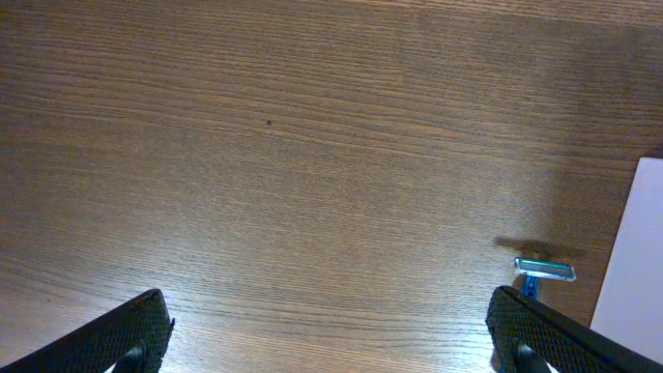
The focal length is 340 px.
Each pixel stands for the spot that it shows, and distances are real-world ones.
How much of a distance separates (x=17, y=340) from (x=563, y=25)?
54.3 centimetres

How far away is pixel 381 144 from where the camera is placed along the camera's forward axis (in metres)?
0.259

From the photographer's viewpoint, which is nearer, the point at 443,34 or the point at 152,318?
the point at 152,318

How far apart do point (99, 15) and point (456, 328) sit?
38.3 centimetres

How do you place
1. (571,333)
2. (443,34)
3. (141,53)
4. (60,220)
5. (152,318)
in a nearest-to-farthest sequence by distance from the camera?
1. (571,333)
2. (152,318)
3. (443,34)
4. (141,53)
5. (60,220)

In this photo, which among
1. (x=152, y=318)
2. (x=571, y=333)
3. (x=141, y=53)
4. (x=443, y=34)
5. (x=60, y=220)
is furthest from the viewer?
(x=60, y=220)

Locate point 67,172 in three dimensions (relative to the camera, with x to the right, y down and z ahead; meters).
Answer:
(-0.227, -0.013, 0.286)

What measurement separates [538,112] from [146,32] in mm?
303

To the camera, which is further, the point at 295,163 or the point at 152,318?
the point at 295,163

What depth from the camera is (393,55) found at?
0.246m

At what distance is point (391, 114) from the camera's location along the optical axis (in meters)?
0.254

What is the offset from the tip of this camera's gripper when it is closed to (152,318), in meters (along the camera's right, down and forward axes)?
(-0.046, 0.001, -0.008)

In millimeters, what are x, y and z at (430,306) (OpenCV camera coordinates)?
(82, 100, 281)

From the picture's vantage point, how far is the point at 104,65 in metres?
0.266

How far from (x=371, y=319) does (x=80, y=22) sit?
336 mm

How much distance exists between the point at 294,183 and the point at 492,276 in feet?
0.580

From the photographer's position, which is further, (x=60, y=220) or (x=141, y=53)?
(x=60, y=220)

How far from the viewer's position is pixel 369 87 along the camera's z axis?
252mm

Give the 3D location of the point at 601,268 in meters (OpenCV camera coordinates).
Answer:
(0.213, 0.065, 0.263)

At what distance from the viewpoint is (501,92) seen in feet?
0.802

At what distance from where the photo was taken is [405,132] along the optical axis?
0.256 metres

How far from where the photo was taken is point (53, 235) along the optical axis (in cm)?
29.9

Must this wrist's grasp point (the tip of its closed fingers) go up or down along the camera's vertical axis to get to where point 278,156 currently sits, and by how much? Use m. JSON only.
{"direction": "up", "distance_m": 0.058}

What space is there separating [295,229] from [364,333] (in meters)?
0.109

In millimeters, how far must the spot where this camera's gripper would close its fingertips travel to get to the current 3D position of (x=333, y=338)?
222

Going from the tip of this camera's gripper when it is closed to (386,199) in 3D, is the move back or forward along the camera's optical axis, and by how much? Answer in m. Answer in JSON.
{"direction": "forward", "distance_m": 0.172}

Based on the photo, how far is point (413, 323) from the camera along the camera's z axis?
0.936ft
